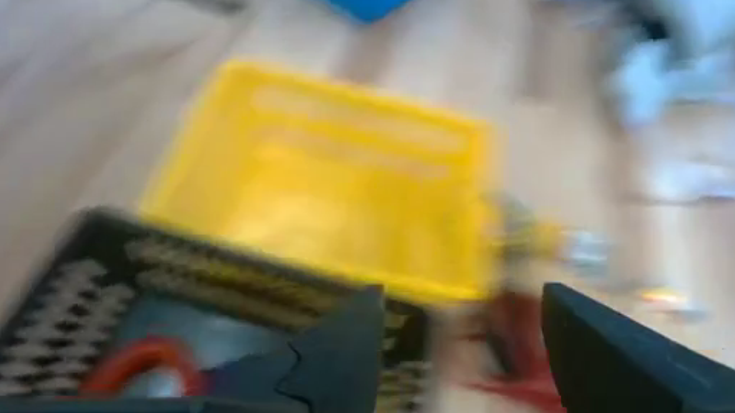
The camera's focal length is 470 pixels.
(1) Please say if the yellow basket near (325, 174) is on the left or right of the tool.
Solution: left
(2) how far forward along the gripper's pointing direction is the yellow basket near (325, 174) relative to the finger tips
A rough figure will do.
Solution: 19cm
